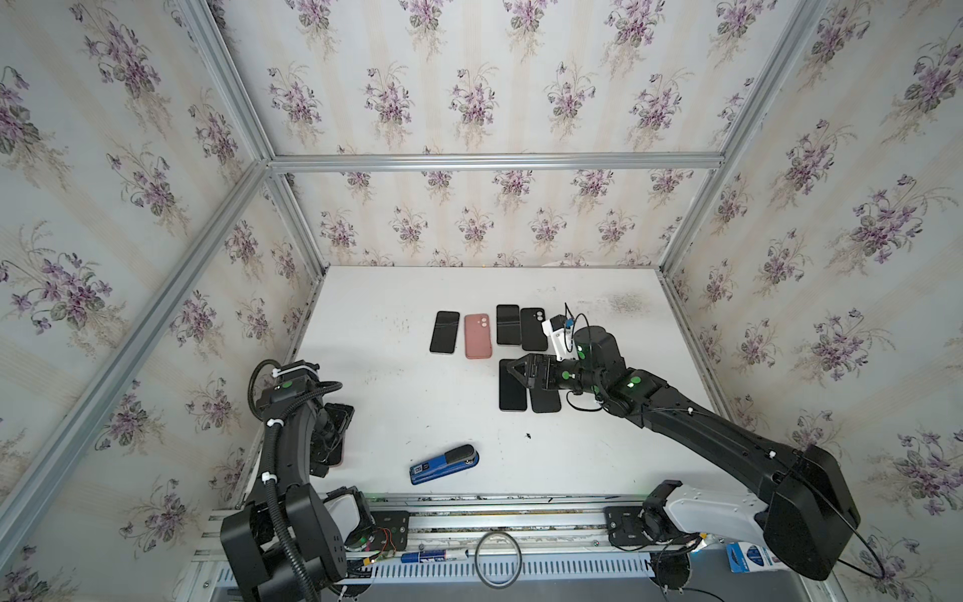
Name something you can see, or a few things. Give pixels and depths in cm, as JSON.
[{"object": "blue black stapler", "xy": [465, 455], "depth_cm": 79.2}]
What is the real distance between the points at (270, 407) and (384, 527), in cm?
37.2
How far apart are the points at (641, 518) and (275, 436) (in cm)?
70.1
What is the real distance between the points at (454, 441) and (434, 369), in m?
0.20
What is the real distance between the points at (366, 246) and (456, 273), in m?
0.31
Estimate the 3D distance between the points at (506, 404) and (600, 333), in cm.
37.9
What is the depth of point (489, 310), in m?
1.12
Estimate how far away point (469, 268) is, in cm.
126.2
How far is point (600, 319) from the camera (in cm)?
111.7
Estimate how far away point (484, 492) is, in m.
0.80
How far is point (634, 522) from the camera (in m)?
0.75
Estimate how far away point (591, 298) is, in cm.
116.2
